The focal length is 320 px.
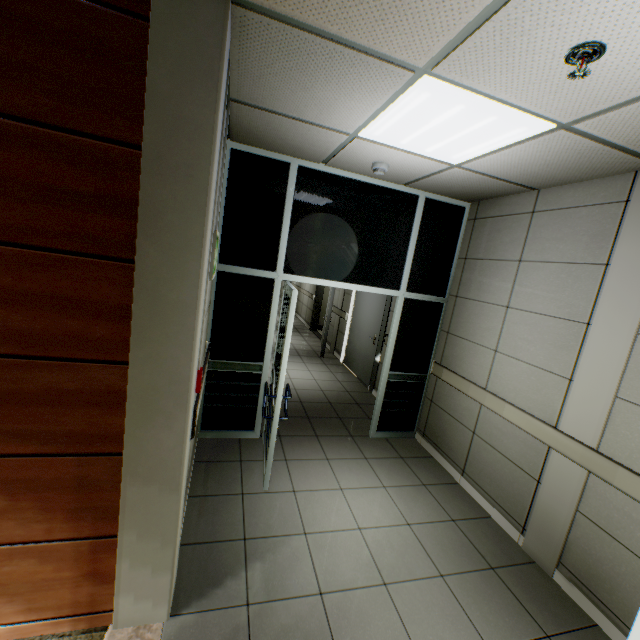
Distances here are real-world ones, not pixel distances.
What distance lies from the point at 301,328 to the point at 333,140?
27.1ft

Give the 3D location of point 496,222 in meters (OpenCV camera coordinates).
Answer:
(2.01, -1.11, 3.65)

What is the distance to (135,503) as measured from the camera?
67.7 inches

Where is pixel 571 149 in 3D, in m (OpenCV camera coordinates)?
(1.75, -1.19, 2.23)

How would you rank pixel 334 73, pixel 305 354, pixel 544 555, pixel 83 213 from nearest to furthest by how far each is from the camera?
pixel 83 213 < pixel 334 73 < pixel 544 555 < pixel 305 354

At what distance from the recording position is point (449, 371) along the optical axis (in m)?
4.06

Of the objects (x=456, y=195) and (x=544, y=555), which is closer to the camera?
(x=544, y=555)

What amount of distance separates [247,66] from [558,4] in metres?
1.51

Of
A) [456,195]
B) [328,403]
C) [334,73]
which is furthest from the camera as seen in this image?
[328,403]

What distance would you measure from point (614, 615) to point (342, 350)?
583 centimetres

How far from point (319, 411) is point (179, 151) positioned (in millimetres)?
4202

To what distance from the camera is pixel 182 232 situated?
4.94 ft

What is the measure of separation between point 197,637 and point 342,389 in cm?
434

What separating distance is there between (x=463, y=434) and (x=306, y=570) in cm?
234

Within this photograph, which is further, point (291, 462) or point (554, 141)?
point (291, 462)

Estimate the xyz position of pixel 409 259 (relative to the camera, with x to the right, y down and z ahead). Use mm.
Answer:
(1126, -761, 4027)

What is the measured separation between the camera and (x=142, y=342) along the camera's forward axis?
1.56 metres

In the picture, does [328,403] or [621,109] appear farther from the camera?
[328,403]

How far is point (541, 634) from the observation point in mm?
2203

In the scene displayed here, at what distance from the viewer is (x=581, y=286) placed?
271cm

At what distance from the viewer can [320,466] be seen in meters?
3.63

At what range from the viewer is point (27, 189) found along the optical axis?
1344 millimetres

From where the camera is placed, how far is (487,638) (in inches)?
83.5
